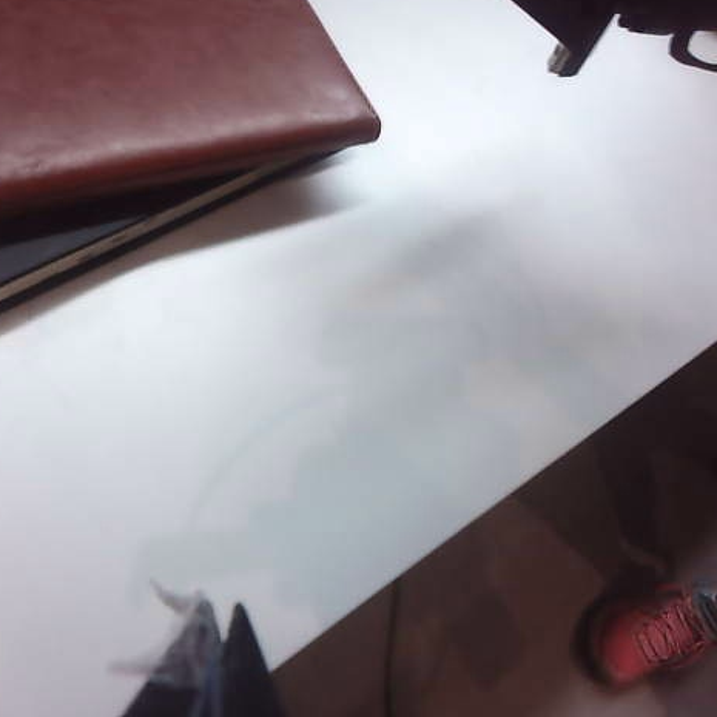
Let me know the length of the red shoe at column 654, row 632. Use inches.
Roughly 8.1 inches.
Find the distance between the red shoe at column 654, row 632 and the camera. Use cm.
122.6 centimetres, roughly.
